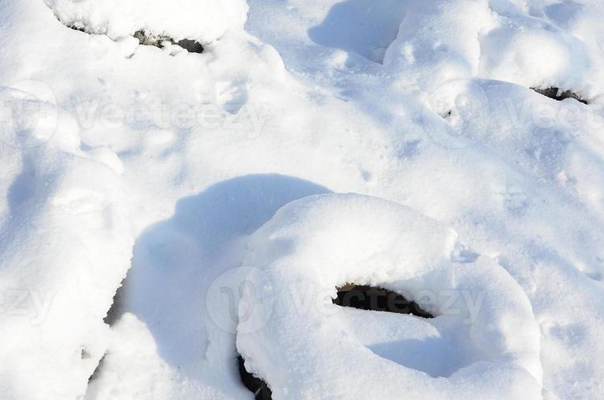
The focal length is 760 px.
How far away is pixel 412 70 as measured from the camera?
4.01 meters

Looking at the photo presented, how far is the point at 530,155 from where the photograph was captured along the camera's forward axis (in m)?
3.80

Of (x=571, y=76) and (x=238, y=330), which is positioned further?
(x=571, y=76)

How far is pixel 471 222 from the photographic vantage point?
11.5 ft

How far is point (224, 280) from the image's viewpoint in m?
3.00

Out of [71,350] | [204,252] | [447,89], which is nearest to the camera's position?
[71,350]

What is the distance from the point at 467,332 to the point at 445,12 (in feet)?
6.88

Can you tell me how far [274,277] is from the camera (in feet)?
9.01

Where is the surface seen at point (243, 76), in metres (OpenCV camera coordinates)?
(-0.29, -0.60, 3.71)

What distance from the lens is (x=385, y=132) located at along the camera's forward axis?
370 cm

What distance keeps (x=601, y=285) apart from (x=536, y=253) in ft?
0.97

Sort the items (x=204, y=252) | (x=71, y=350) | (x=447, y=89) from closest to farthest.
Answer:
(x=71, y=350) → (x=204, y=252) → (x=447, y=89)

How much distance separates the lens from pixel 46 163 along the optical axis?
286 cm

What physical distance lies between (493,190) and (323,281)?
116 centimetres

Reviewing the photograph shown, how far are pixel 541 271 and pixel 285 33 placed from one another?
197cm

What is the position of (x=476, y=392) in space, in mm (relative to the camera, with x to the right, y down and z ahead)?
(570, 623, 2549)

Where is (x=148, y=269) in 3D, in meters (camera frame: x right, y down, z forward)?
(-0.61, 0.27, 3.05)

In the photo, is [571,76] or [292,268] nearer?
[292,268]

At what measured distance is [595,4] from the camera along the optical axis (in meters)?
4.80

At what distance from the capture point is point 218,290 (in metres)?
2.99

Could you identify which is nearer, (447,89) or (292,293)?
(292,293)

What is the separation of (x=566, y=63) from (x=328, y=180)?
1720mm

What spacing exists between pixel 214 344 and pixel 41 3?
72.2 inches
